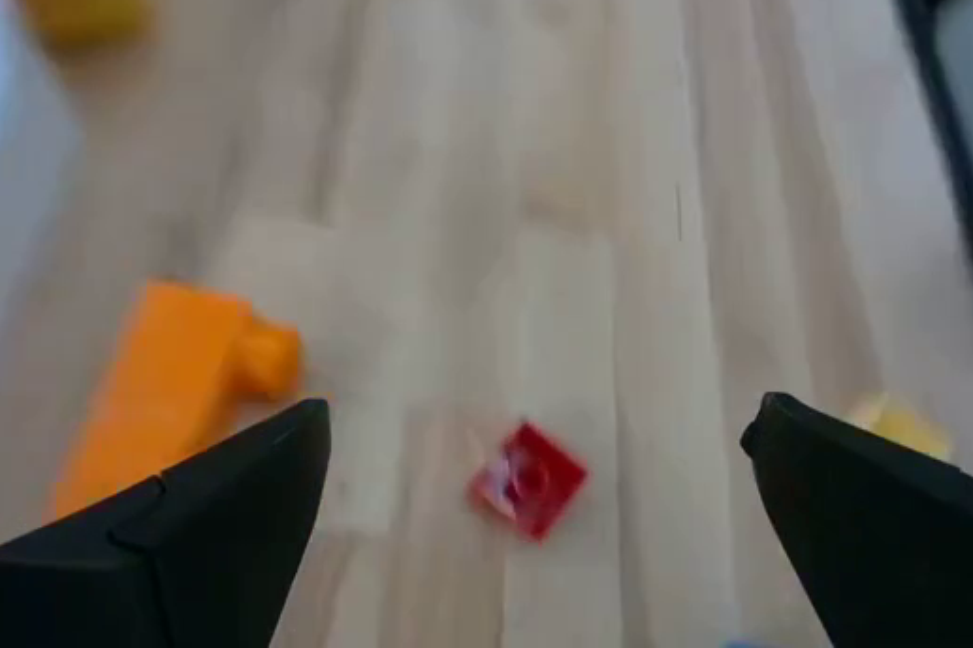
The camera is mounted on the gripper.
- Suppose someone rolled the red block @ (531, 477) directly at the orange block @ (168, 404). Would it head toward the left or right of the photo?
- Left
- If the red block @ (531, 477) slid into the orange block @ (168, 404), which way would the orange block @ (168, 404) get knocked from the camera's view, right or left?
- Left
